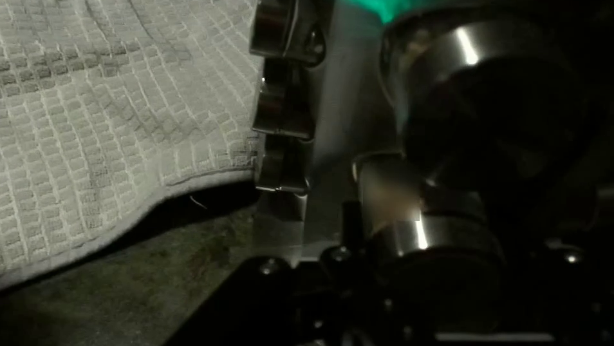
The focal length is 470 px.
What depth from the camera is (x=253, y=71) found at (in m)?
0.419

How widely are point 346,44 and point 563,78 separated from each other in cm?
6.0

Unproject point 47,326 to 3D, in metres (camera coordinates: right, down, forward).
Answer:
(-0.168, 0.100, 0.316)

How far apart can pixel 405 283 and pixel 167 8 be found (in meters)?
0.461

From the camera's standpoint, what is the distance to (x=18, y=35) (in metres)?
0.439

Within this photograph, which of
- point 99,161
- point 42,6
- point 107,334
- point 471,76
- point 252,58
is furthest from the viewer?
point 42,6

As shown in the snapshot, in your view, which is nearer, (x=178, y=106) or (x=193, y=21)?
(x=178, y=106)

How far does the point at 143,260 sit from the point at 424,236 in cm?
26.8

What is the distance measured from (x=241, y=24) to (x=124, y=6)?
12.1 centimetres

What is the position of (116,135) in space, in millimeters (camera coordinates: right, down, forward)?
(-158, -31, 406)

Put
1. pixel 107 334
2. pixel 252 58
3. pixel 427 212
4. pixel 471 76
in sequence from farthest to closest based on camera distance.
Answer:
1. pixel 252 58
2. pixel 107 334
3. pixel 427 212
4. pixel 471 76

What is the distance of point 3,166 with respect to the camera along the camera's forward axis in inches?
15.00

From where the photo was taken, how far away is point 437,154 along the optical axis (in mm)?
113

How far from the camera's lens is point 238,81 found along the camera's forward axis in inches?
16.50

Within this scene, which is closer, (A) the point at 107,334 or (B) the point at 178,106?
(A) the point at 107,334

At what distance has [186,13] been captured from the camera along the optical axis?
505 millimetres

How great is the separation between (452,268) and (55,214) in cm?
32.2

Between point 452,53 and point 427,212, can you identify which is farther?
point 427,212

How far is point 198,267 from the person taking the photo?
344 mm

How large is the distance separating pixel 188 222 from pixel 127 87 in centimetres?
14.5

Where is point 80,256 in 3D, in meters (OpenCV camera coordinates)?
(-0.157, 0.058, 0.337)

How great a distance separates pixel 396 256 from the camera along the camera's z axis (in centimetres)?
12.7

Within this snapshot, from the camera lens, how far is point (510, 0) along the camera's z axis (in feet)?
0.360
